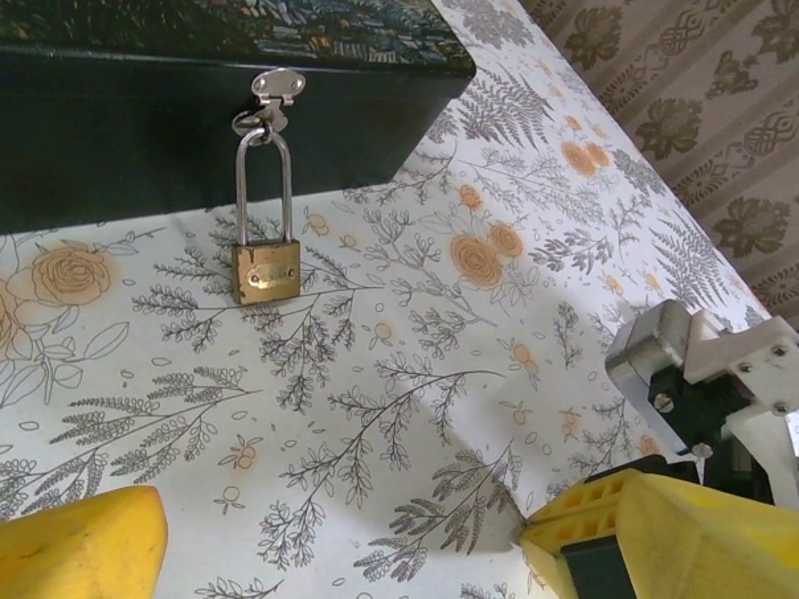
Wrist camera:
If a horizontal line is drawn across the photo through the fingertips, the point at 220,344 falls above it.
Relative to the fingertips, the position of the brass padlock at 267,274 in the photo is higher.
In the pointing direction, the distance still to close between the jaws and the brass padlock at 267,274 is 6 inches.
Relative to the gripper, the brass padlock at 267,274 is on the left.
